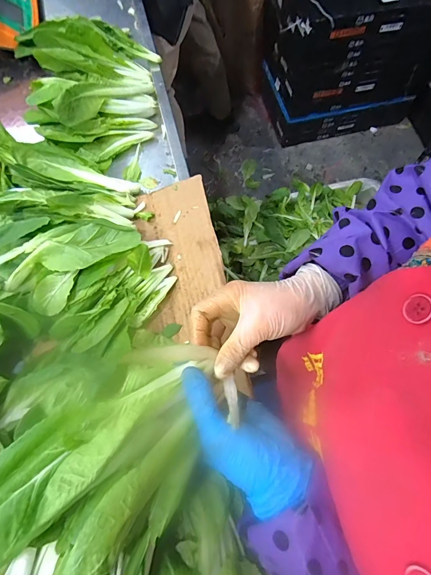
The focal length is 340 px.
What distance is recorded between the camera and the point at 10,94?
0.614 metres

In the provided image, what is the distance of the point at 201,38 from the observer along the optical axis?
107.5 centimetres

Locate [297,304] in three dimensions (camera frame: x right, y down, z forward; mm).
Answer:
(73, 15, 298)

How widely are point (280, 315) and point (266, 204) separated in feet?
2.610

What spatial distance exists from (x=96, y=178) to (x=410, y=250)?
0.446 m

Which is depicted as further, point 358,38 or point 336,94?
point 336,94

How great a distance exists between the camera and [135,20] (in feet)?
2.128

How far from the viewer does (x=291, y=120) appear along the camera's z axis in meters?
1.282

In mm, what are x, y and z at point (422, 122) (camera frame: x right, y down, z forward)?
(875, -698, 1340)

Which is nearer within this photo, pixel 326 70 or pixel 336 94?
pixel 326 70

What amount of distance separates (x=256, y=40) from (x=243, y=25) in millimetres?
87

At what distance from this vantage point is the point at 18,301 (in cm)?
48.0

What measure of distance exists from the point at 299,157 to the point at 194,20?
2.119 feet

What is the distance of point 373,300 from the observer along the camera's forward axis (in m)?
0.239

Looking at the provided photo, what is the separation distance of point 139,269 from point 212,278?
0.330 ft

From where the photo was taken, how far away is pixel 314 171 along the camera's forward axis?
1404 mm

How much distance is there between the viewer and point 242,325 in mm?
296

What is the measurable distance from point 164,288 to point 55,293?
136 mm

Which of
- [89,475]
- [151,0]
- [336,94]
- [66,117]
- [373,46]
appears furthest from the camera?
[336,94]

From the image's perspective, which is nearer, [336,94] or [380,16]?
[380,16]

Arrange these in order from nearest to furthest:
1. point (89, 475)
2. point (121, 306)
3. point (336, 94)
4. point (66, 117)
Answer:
point (89, 475)
point (121, 306)
point (66, 117)
point (336, 94)

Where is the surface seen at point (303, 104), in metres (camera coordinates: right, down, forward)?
(0.333, -0.693, 1.220)

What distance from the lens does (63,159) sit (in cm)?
52.7
